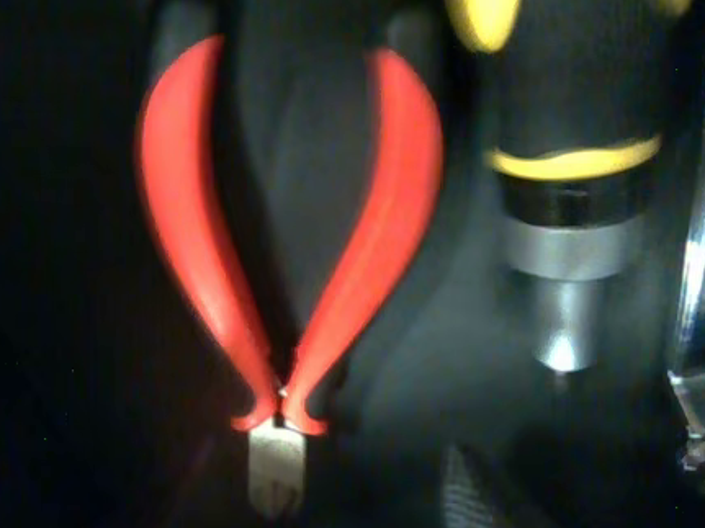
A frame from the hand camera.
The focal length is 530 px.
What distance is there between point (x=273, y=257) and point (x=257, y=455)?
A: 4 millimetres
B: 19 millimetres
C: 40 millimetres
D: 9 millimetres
C
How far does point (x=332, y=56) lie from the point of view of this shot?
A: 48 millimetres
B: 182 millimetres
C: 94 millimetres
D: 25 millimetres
C
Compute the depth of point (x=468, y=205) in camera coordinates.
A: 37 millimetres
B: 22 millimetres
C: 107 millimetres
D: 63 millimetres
C
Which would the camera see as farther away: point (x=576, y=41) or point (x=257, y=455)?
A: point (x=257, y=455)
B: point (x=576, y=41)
A
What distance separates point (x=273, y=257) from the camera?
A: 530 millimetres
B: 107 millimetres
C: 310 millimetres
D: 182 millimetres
B
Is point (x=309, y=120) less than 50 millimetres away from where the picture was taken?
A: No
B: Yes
A
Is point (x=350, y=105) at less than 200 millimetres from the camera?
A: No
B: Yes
B
